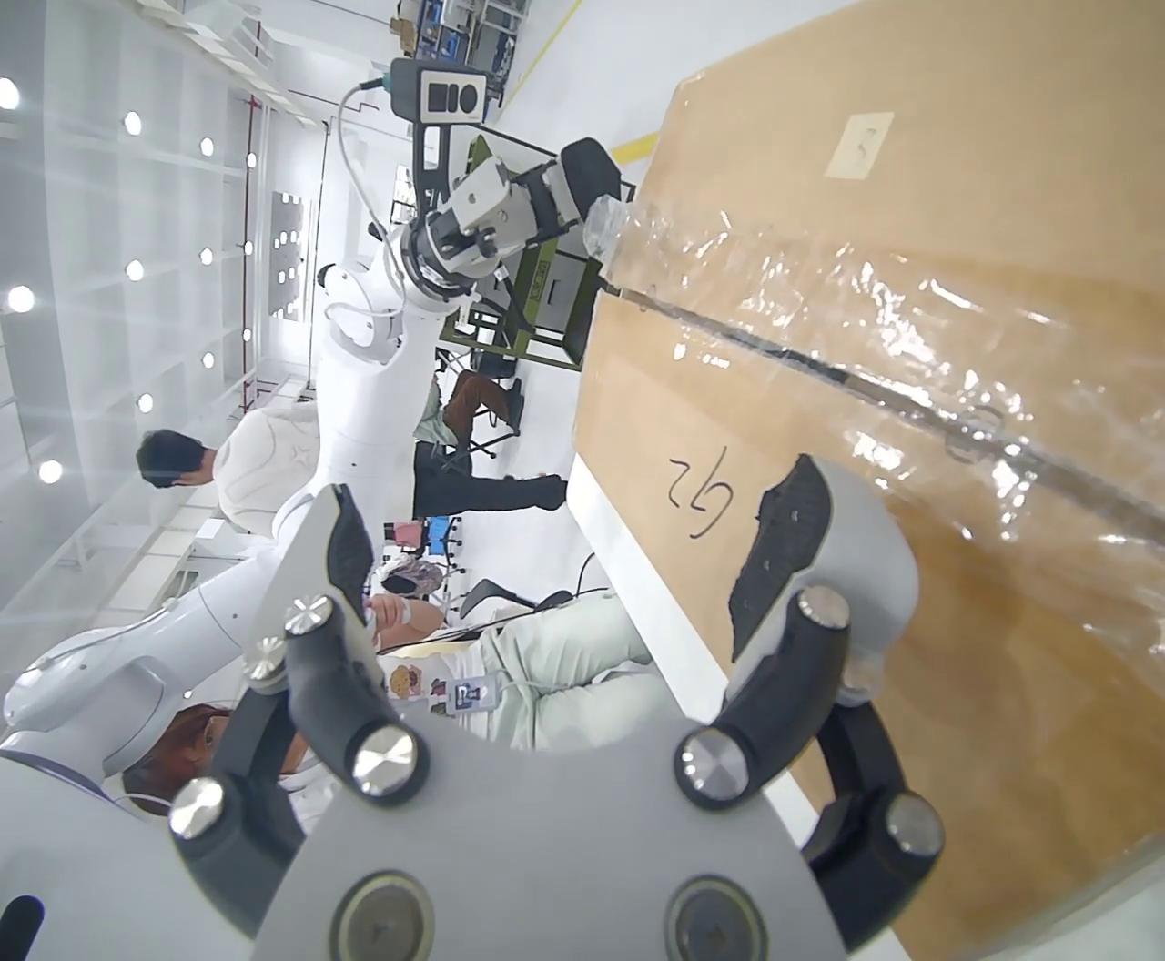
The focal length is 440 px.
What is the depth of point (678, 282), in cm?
21.9
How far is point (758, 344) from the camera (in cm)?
16.3
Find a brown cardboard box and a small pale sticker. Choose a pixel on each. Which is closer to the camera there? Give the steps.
Brown cardboard box: at (988, 265), depth ~ 9.3 cm
Small pale sticker: at (863, 135), depth ~ 12.6 cm
Depths: 9.3 < 12.6
Closer: brown cardboard box
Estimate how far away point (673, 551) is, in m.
0.208
